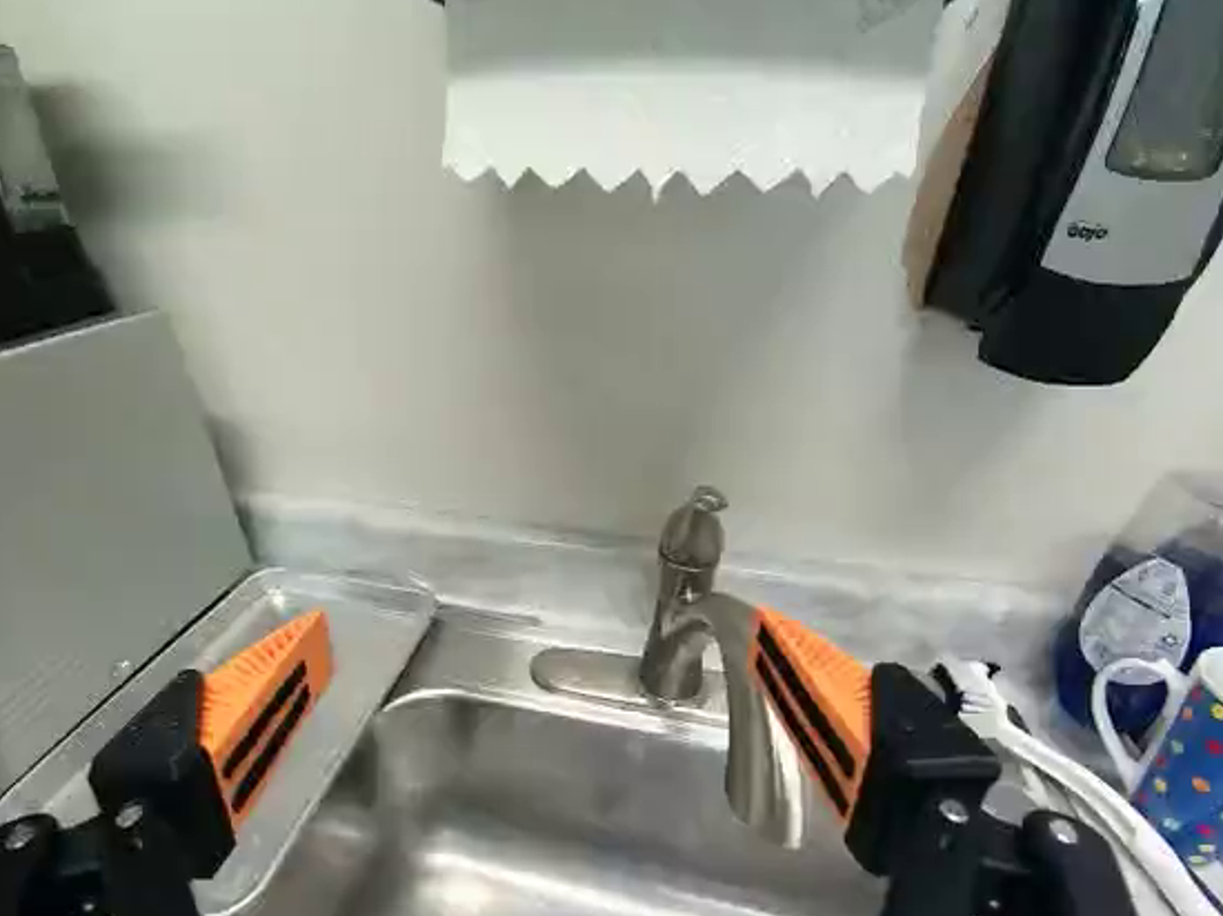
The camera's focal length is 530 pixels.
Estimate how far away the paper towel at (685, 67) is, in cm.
21.0
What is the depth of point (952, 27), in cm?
31.5
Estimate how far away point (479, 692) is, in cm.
50.5
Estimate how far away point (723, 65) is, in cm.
20.7
